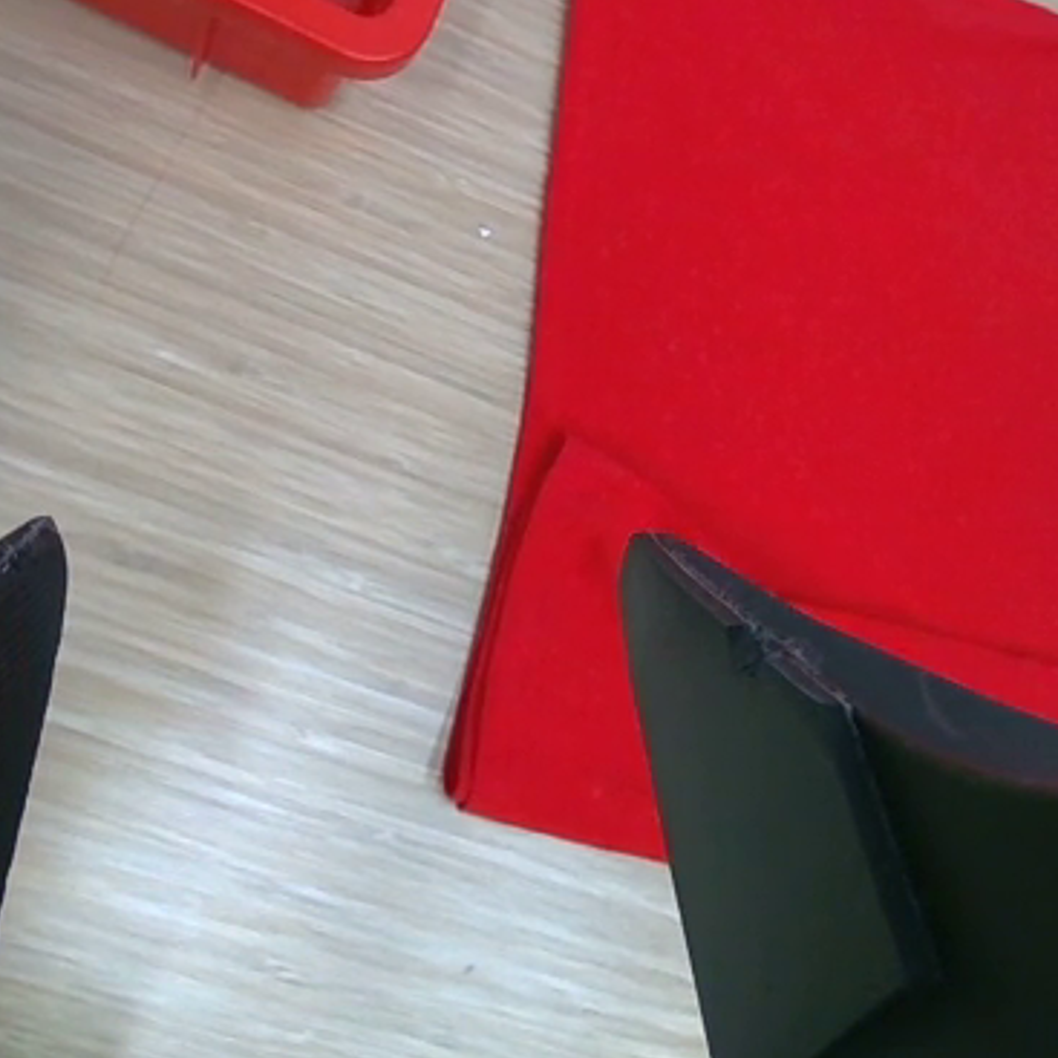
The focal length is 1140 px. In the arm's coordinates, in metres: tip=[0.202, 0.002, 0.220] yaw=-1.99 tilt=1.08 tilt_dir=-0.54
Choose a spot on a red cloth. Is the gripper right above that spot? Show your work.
Red cloth: pixel (915, 318)
Spot straight below the gripper: (201, 595)
Error right in the picture ≈ 0.266 m
Error up in the picture ≈ 0.105 m
Picture right, in the arm's axes = (cos(yaw), sin(yaw)) = (cos(-1.99), sin(-1.99)) = (-0.407, -0.913)
Picture up, in the arm's axes = (-sin(yaw), cos(yaw)) = (0.913, -0.407)
Move = error right × picture right + error up × picture up = 0.266 × (-0.407, -0.913) + 0.105 × (0.913, -0.407) = (-0.012, -0.286) m
New position = tip + move = (0.202, 0.002) + (-0.012, -0.286) = (0.190, -0.284) m
Distance to move = √((-0.012)² + (-0.286)²) = 0.286 m
Lined up (within 0.02 m)? 0.286 ≥ 0.02, so no
